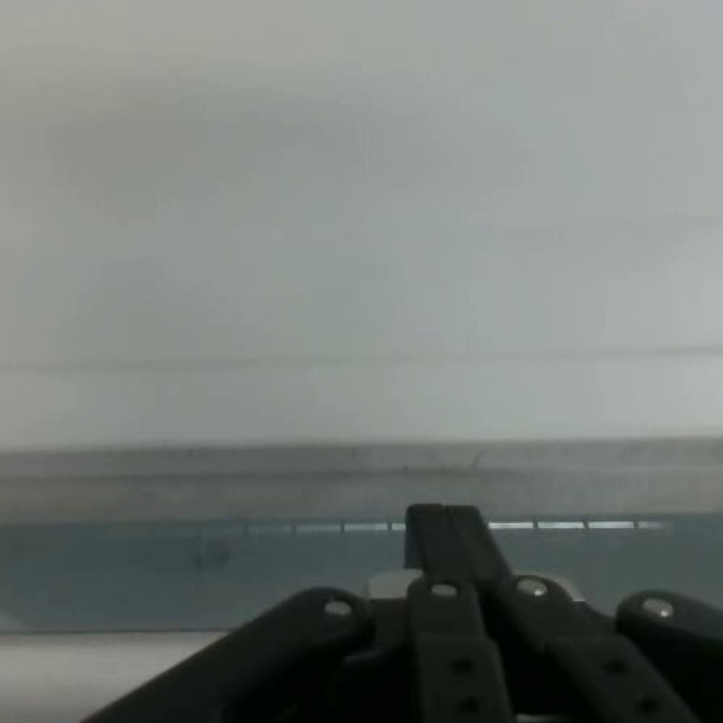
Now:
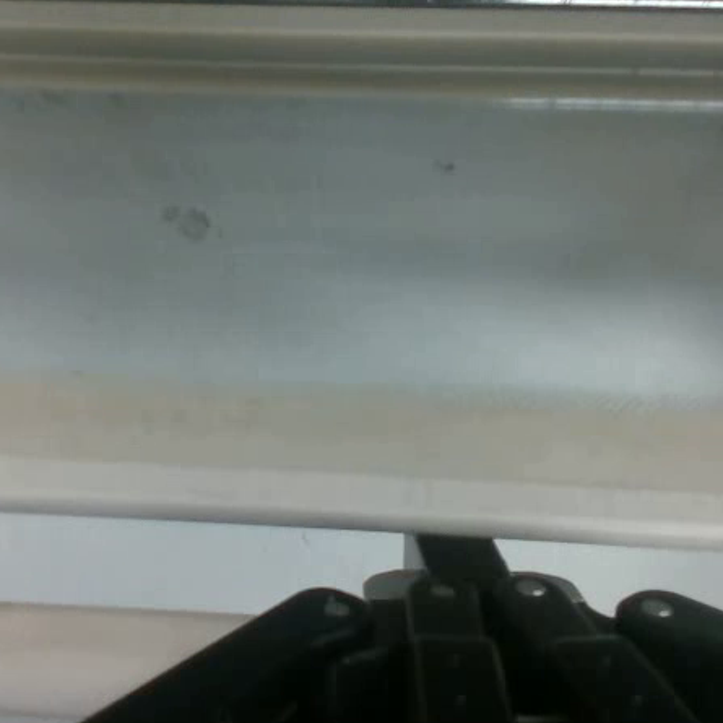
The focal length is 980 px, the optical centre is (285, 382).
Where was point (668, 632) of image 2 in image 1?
on the gripper
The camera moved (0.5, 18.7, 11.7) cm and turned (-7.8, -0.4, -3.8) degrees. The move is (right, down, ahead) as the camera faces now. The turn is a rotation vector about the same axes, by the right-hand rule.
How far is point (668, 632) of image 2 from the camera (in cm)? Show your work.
Same point in image 1: it moves with the camera, so can't triangulate
Estimated depth ~ 12.8 cm
